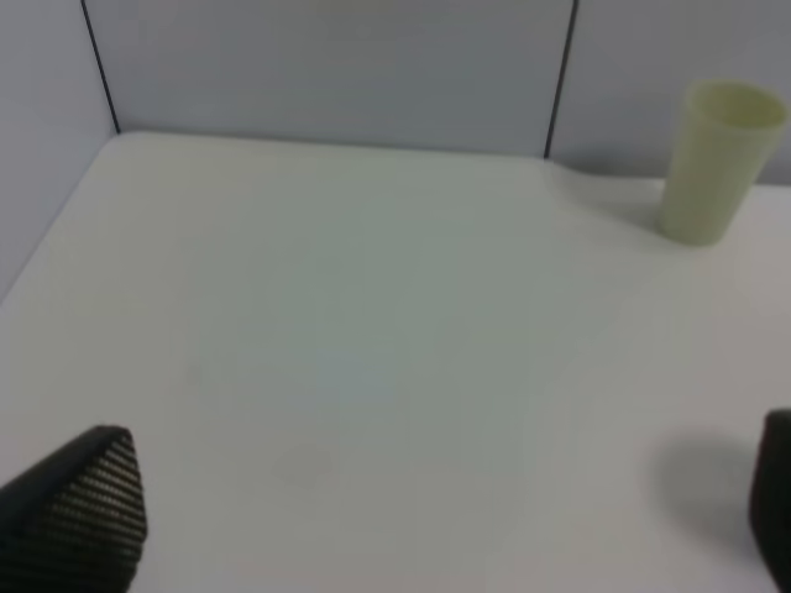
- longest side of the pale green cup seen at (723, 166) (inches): 4.1
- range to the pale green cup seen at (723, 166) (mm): 458
